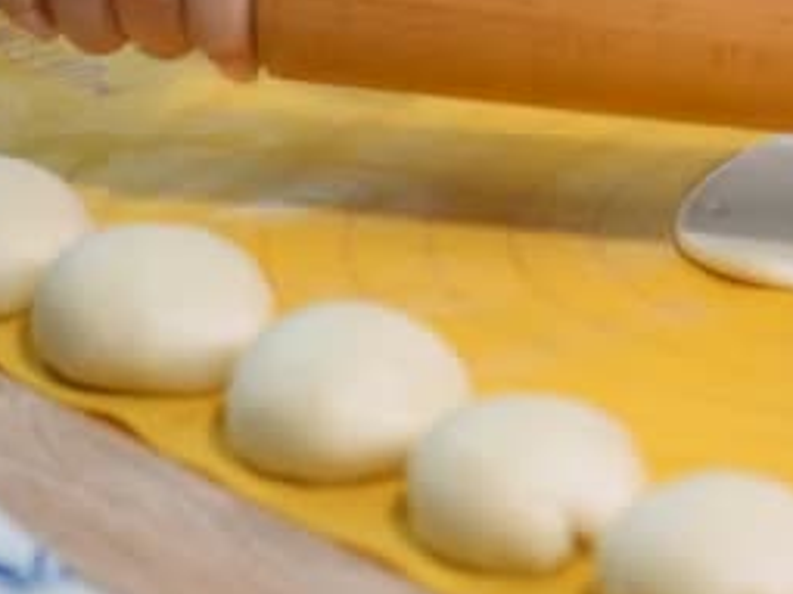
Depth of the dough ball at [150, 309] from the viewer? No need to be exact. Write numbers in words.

One thousand thirty-one millimetres.

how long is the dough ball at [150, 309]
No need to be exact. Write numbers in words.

Fifty-four millimetres.

